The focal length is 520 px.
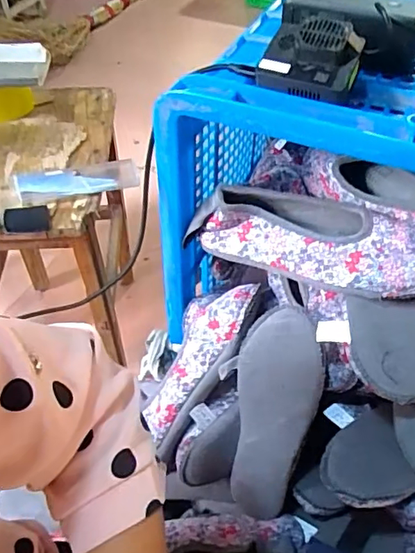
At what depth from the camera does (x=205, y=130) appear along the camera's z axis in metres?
0.517

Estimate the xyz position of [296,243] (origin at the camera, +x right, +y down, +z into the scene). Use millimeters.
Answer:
(88, -33, 511)

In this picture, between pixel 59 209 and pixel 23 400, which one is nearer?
pixel 23 400

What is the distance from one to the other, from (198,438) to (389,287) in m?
0.276

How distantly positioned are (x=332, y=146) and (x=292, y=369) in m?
0.241

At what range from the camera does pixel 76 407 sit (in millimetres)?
305

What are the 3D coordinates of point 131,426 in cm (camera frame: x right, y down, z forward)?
(-4.8, 9.6, 33.6)

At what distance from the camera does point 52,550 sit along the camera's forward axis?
1.514 ft

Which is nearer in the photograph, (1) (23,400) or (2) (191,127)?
(1) (23,400)

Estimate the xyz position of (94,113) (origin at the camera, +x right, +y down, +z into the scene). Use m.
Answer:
(-0.173, -0.250, 0.802)

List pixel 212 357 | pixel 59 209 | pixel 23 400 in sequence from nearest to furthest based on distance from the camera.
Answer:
1. pixel 23 400
2. pixel 212 357
3. pixel 59 209

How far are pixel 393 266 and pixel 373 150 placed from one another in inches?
5.05

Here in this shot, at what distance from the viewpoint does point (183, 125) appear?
1.521ft

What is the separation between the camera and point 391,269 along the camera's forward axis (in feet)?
1.551

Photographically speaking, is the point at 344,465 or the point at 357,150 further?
the point at 344,465

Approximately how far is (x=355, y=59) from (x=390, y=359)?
259 mm

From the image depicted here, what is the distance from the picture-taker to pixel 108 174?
67.9cm

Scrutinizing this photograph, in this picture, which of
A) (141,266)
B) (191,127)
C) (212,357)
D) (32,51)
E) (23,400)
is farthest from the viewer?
(141,266)

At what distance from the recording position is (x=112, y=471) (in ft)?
1.034

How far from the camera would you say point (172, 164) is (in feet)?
1.599

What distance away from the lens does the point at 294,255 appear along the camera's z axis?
1.667 feet

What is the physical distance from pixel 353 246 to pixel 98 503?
32.2 cm

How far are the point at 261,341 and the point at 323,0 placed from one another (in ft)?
1.117
